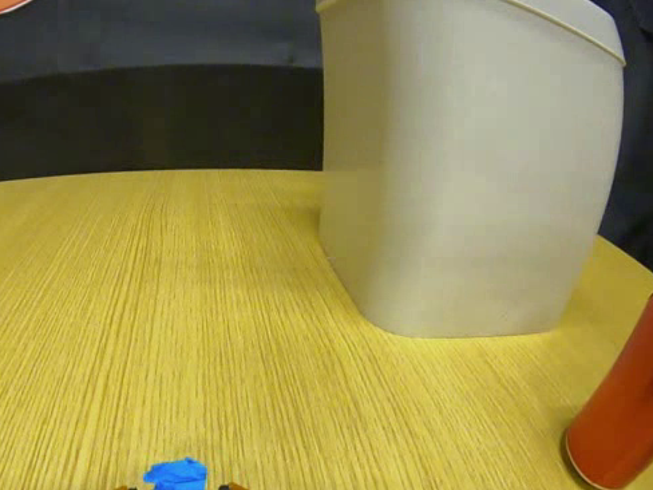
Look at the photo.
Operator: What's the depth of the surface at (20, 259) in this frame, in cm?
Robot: 28.5 cm
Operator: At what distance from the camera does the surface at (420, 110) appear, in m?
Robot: 0.207 m
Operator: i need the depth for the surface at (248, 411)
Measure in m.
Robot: 0.181 m
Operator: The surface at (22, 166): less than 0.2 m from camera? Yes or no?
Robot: No
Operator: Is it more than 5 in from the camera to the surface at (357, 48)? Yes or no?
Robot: Yes
